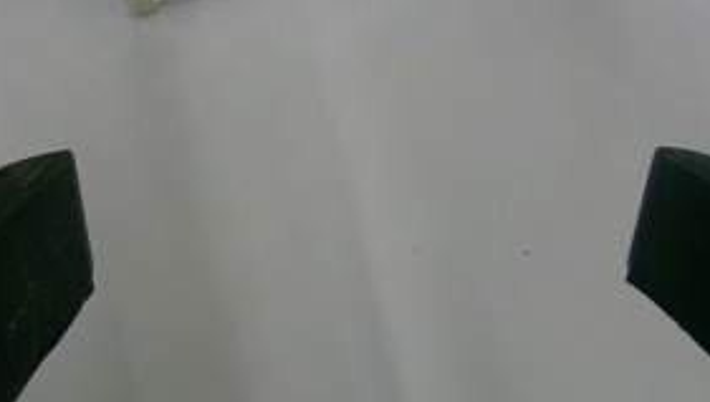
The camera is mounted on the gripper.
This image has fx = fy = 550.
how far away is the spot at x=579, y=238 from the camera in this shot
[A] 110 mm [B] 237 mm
[B] 237 mm
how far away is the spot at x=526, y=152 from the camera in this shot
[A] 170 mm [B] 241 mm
[B] 241 mm
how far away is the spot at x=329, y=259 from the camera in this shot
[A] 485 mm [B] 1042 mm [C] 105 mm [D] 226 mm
[D] 226 mm
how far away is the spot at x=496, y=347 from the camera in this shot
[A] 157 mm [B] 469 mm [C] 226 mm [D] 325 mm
[C] 226 mm
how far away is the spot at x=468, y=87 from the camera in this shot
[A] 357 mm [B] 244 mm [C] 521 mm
[B] 244 mm
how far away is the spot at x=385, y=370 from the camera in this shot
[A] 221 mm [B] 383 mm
[A] 221 mm
